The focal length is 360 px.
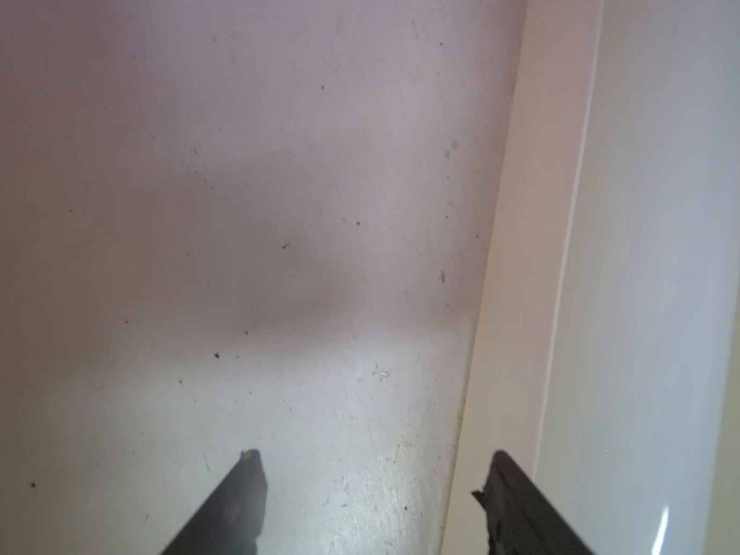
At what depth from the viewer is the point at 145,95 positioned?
0.16 metres

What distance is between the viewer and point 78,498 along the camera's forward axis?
0.16m

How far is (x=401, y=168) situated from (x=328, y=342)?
0.08 metres

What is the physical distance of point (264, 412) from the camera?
165 millimetres

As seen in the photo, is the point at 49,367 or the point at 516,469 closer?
the point at 516,469

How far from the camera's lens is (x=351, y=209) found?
16.6 centimetres

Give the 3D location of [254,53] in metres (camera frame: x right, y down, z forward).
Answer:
(-0.054, -0.098, 0.165)

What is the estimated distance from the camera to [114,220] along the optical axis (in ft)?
0.53

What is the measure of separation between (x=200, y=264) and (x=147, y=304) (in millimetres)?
29

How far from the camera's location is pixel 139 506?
163 millimetres

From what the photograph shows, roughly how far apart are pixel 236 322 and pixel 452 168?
0.396 feet

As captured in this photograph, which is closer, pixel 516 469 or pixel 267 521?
pixel 516 469

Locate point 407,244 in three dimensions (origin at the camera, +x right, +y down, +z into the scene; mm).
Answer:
(18, -15, 167)

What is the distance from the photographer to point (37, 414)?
0.16m

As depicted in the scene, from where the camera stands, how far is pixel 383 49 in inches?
6.57

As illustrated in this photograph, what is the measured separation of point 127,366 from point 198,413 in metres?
0.04

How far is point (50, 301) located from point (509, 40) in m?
0.24

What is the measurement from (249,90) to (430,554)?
8.60 inches

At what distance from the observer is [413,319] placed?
16.8 cm

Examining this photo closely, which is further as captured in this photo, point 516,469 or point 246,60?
point 246,60

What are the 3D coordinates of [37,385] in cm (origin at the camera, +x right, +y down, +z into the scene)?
(-14.8, 4.5, 16.1)
